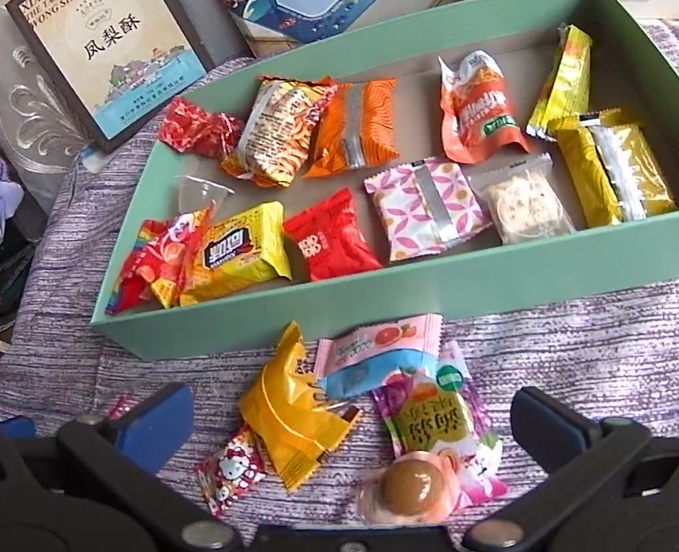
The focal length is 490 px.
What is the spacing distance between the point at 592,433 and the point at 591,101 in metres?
0.29

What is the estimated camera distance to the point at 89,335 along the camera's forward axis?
1.208 ft

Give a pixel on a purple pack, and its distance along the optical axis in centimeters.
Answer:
(432, 417), 22.6 centimeters

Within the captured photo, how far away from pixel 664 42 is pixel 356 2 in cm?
29.8

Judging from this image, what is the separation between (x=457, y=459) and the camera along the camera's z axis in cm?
21.1

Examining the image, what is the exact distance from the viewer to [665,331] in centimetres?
20.8

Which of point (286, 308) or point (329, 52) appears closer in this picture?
point (286, 308)

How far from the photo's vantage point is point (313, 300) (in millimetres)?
245

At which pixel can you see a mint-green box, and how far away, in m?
(398, 298), 0.241 m

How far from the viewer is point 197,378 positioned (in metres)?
0.30

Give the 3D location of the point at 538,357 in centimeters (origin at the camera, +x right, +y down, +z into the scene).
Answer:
(9.9, 4.1, 23.0)

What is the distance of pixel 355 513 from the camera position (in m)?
0.22

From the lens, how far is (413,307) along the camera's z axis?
9.74 inches

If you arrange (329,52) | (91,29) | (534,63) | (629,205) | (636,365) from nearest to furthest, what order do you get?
1. (636,365)
2. (629,205)
3. (534,63)
4. (329,52)
5. (91,29)

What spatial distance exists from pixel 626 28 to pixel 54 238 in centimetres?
54.3

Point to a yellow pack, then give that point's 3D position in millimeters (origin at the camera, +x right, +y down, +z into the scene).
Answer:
(292, 411), at (-23, 66, 234)

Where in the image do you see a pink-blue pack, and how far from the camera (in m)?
(378, 357), 0.241 m

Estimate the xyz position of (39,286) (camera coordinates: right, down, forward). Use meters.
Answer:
(-0.303, 0.012, 0.433)

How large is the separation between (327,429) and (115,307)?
16.1 centimetres

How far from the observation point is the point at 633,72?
10.95 inches

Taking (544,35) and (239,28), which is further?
(239,28)

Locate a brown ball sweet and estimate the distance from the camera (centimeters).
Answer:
[415,487], 20.2 centimeters
